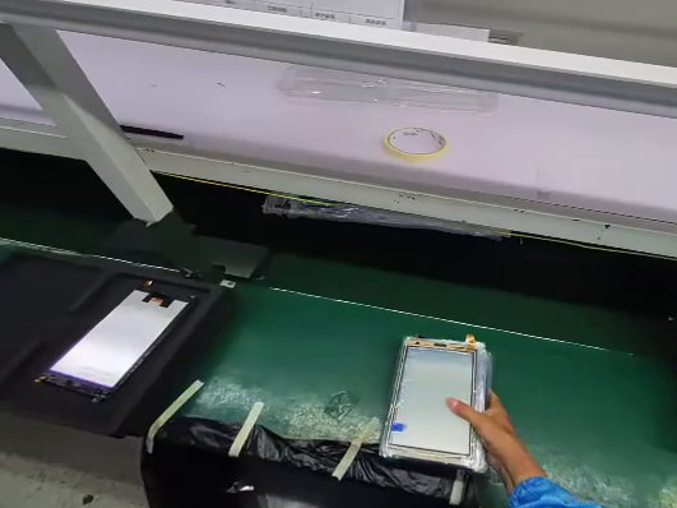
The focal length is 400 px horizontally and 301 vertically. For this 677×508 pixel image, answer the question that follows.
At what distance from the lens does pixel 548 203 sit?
445 mm

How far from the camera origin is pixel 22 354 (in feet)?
2.644

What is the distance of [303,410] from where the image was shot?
772 millimetres

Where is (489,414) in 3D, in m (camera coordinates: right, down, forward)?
(0.233, 0.313, 0.629)

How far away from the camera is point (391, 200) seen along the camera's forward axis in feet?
1.583

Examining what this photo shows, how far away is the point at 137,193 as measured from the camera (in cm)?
59.1

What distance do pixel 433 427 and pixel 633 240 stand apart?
1.489ft

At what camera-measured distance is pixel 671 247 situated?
16.52 inches

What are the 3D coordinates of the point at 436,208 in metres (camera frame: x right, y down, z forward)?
(0.123, -0.075, 0.474)

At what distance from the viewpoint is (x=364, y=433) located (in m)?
0.745

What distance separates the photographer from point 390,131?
1.787ft

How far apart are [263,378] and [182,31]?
29.46 inches

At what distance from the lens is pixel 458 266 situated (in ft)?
3.455

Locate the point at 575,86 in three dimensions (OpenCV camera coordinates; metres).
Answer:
(0.150, -0.139, 0.211)
